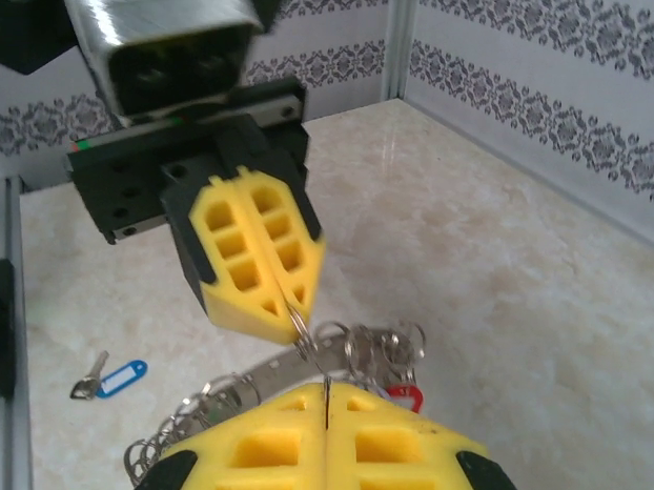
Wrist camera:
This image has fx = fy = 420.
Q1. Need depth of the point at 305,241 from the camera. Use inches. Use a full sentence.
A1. In camera coordinates, the point at 305,241 has a depth of 6.2 inches.

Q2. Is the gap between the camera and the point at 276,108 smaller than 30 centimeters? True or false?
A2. true

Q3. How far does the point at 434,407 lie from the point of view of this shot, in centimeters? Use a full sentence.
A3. The point at 434,407 appears at a camera distance of 37.3 centimeters.

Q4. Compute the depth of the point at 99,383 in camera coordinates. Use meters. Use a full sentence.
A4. The z-distance from the camera to the point at 99,383 is 0.385 meters.

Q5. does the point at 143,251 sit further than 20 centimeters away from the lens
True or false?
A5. true

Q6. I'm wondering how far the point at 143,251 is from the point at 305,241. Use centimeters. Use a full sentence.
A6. A string stretched from the point at 305,241 to the point at 143,251 would measure 42.9 centimeters.

